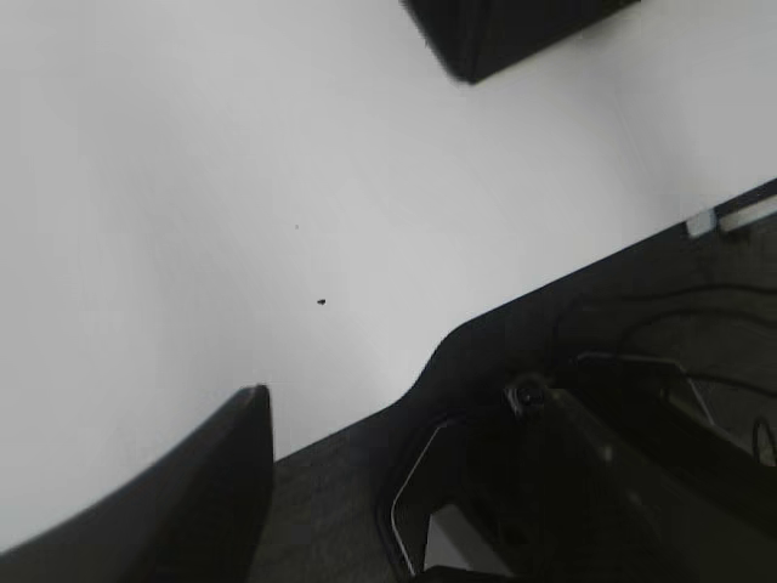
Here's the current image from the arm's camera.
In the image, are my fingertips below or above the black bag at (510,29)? below
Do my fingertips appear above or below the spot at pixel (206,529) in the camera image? above
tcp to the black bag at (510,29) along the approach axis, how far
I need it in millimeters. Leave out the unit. 287
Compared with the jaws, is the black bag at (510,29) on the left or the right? right
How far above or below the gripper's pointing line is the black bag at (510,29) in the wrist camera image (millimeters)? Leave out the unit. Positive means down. -84
